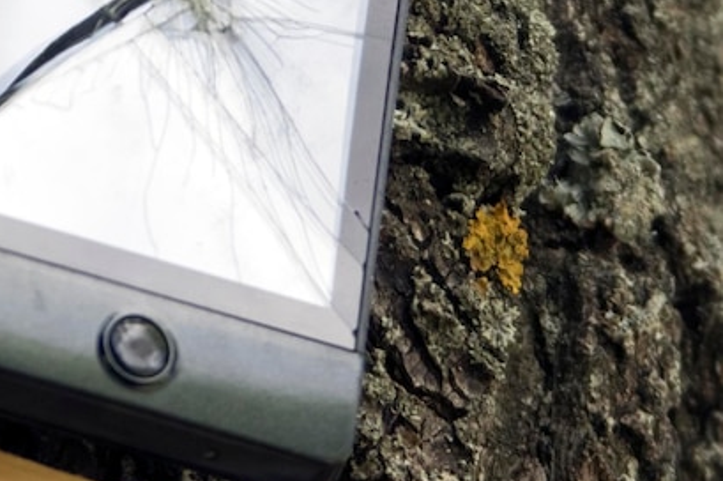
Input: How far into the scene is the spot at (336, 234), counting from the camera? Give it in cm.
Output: 34.6
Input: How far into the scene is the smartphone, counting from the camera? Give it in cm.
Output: 34.7
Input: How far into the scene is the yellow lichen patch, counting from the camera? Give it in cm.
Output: 38.3
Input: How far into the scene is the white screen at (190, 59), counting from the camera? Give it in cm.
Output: 35.2
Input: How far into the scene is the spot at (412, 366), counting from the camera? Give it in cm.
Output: 36.9
